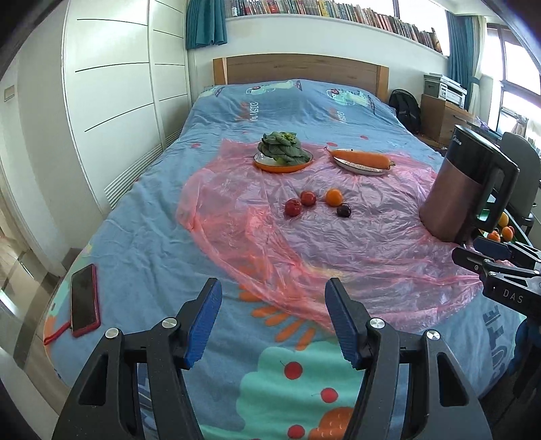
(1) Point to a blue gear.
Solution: I can't answer that: there isn't a blue gear in the photo.
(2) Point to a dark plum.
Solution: <344, 211>
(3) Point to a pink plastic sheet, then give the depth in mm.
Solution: <304, 244>, 339mm
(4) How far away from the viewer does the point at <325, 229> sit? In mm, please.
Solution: 364mm
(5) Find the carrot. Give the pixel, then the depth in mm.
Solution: <360, 161>, 557mm
